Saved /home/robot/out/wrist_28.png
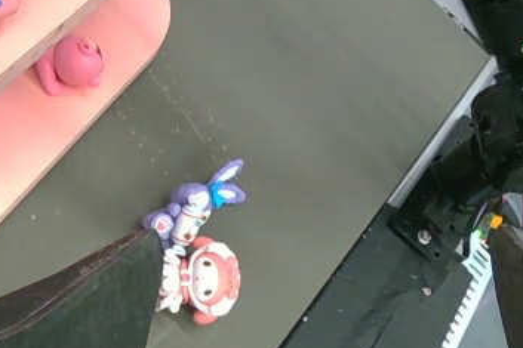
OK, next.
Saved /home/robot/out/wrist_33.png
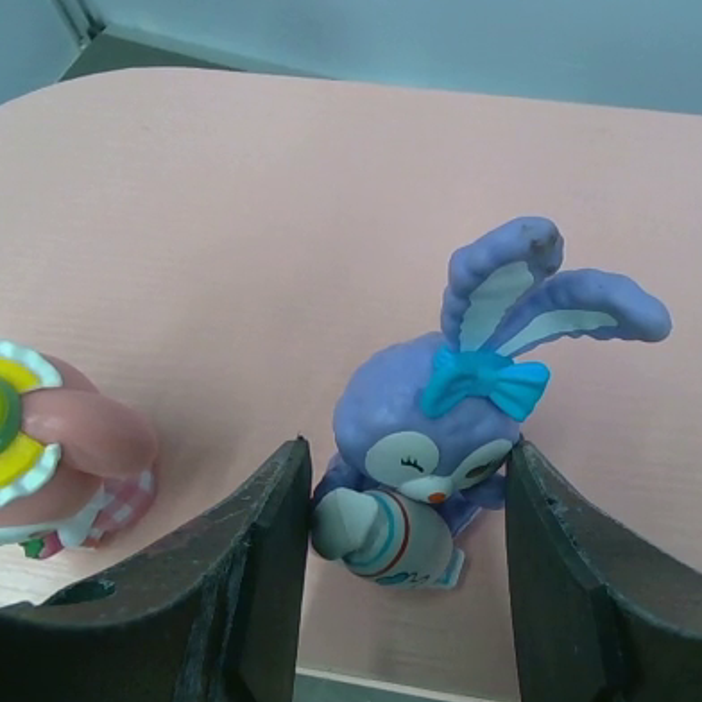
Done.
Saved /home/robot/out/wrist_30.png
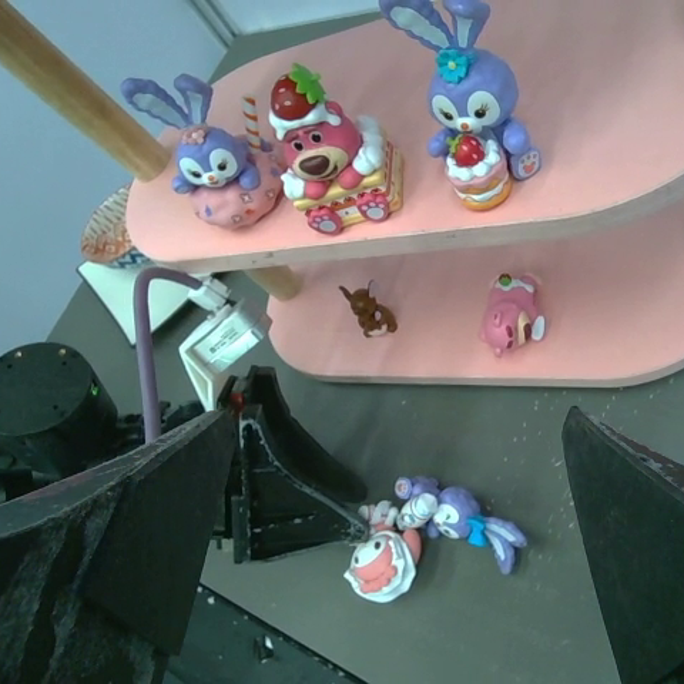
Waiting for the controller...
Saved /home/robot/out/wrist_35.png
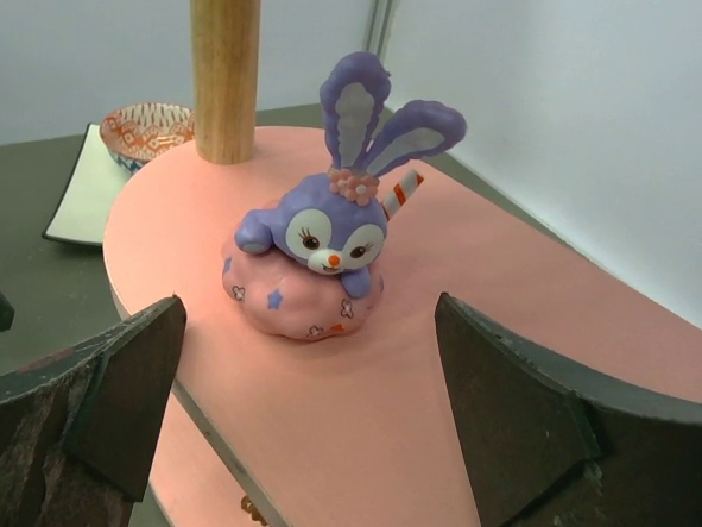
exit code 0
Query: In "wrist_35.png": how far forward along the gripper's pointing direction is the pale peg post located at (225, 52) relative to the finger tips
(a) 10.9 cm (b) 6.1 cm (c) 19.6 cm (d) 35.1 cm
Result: a
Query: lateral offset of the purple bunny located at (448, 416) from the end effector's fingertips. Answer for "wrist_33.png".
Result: Right by 0.7 cm
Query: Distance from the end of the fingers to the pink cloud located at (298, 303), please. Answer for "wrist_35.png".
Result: 1.0 cm
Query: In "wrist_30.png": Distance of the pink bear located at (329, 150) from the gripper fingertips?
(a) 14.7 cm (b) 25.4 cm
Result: a
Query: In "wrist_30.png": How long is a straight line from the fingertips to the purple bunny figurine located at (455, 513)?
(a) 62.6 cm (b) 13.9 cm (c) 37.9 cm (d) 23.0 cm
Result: d
